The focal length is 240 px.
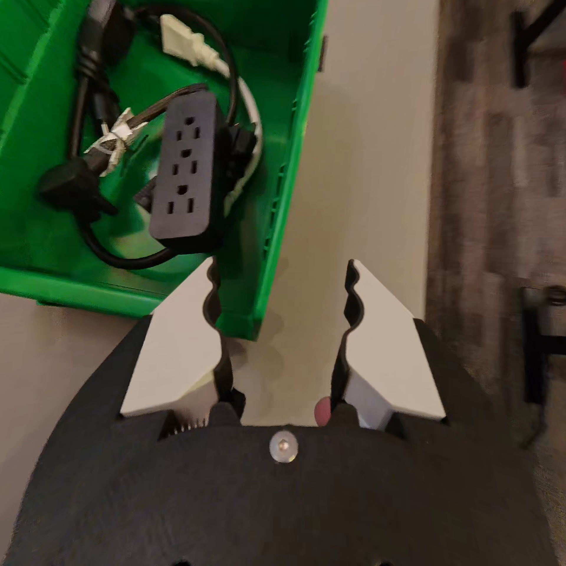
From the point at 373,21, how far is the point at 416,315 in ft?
1.06

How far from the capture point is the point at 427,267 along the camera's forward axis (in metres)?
1.24

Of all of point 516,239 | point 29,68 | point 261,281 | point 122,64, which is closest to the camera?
point 261,281

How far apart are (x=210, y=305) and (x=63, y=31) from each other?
0.25 metres

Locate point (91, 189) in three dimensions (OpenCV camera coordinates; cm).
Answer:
(-14.3, -7.0, 17.8)

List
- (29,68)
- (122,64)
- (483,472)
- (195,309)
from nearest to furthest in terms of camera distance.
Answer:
(483,472), (195,309), (29,68), (122,64)

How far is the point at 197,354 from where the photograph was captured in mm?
74

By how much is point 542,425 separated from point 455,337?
0.56 meters

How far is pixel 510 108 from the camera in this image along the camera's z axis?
1428 millimetres

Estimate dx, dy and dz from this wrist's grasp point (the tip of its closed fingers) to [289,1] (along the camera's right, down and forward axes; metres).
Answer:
(0.005, -0.220, 0.045)

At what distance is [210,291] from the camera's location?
10.1cm

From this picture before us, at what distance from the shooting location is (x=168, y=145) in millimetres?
162

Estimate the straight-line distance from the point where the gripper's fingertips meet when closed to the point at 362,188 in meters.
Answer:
0.13

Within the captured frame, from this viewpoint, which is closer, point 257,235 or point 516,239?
point 257,235

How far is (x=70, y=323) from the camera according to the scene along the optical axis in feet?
0.64

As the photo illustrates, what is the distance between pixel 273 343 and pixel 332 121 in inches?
8.87

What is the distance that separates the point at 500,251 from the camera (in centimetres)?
127.6

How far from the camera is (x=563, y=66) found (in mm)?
1503

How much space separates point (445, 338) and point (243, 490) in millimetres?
1430

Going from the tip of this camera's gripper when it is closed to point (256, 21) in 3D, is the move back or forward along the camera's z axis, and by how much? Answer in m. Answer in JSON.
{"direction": "forward", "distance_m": 0.064}

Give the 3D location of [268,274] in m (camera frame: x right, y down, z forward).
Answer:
(-0.007, -0.004, 0.126)

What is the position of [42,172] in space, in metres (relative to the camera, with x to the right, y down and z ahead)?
(-0.181, -0.083, 0.179)

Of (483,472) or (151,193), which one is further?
(151,193)

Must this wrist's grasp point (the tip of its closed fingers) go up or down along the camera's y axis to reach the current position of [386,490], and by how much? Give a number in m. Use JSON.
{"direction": "down", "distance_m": 0.053}

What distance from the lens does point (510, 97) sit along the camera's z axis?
1441 millimetres

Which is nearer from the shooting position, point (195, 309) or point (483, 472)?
point (483, 472)

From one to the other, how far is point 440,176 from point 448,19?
111.0 cm
